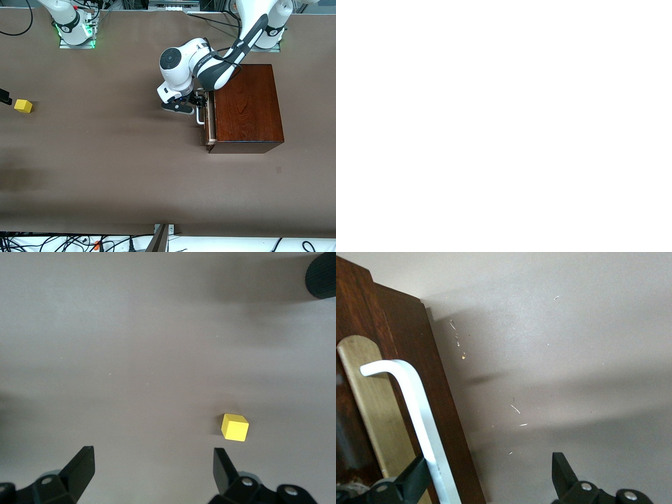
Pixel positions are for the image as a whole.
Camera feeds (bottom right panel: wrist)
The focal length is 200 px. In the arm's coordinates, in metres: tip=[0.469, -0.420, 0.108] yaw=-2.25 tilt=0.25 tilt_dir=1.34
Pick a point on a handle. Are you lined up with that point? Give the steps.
Handle: pixel (415, 409)
Spot straight below the gripper: (517, 409)
Gap right in the picture ~ -0.043 m
Gap up in the picture ~ 0.049 m
Picture right, in the arm's axes = (cos(yaw), sin(yaw)) = (cos(-2.25), sin(-2.25)) = (-0.628, -0.778)
Picture up, in the arm's axes = (-sin(yaw), cos(yaw)) = (0.778, -0.628)
Move = gap right * picture right + gap up * picture up = -0.043 * (-0.628, -0.778) + 0.049 * (0.778, -0.628) = (0.065, 0.003) m
New position = tip + move = (0.469, -0.420) + (0.065, 0.003) = (0.534, -0.417) m
Length of the move = sqrt(0.065**2 + 0.003**2) = 0.065 m
Lined up (within 0.02 m)? 0.065 >= 0.02, so no
